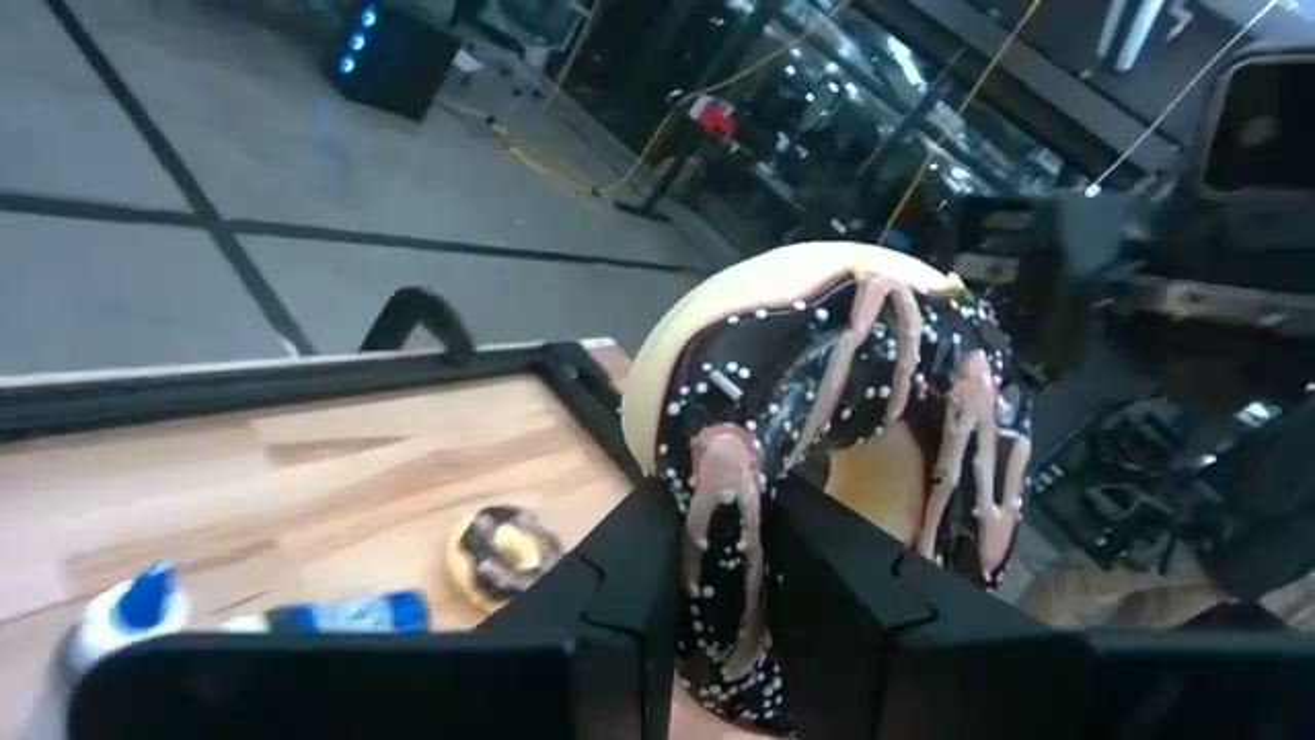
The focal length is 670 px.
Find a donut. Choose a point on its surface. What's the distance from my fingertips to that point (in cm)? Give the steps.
Where the fingertips would meet: at (723, 492), depth ≈ 11.0 cm
Donut: at (504, 547), depth ≈ 44.5 cm
Ahead = object depth - fingertip depth = 44.5 - 11.0 = 33.5 cm
Right of the fingertips ≈ -11.6 cm
Down from the fingertips ≈ 9.6 cm
Straight-line distance = √(ahead² + right² + down²) = √(33.5² + (-11.6)² + 9.6²) = 36.7 cm
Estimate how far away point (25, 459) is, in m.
0.329
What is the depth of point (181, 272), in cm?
177.8
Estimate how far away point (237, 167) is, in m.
2.333
